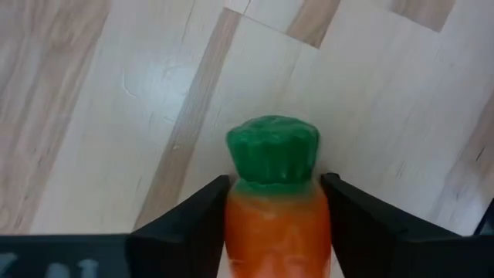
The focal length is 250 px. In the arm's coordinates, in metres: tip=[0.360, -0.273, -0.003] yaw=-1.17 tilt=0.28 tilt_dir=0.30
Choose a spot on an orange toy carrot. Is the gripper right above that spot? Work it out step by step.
Orange toy carrot: at (276, 228)
Going straight down, the gripper lands at: (272, 185)
Offset right in the picture ≈ -0.002 m
Offset up in the picture ≈ -0.006 m
Picture right, in the arm's axes = (cos(yaw), sin(yaw)) = (cos(-1.17), sin(-1.17)) = (0.390, -0.921)
Picture up, in the arm's axes = (-sin(yaw), cos(yaw)) = (0.921, 0.390)
Move = offset right * picture right + offset up * picture up = -0.002 * (0.390, -0.921) + (-0.006) * (0.921, 0.390) = (-0.006, 0.000) m
Goal = tip + move = (0.360, -0.273) + (-0.006, 0.000) = (0.354, -0.273) m
Distance to move = sqrt((-0.006)^2 + 0.000^2) = 0.006 m
Lined up (within 0.02 m)? 0.006 < 0.02, so yes
